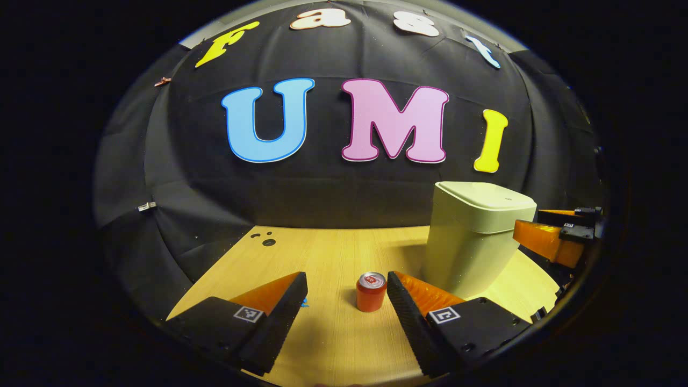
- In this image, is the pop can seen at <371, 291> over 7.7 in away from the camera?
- yes
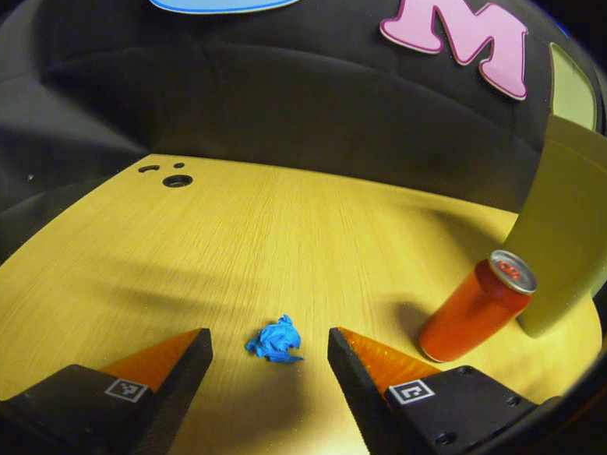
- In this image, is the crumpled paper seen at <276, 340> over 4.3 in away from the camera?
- yes
